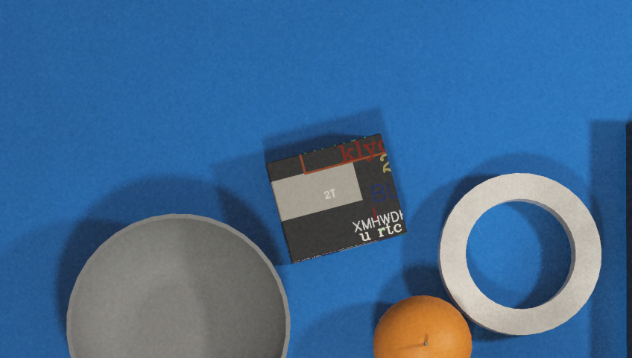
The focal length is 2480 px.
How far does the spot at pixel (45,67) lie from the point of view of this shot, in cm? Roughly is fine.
173 cm
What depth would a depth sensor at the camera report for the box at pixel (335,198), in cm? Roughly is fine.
170 cm
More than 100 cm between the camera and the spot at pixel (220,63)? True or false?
true
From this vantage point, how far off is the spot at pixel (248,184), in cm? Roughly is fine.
173 cm
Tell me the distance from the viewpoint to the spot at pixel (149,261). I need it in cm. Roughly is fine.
171 cm
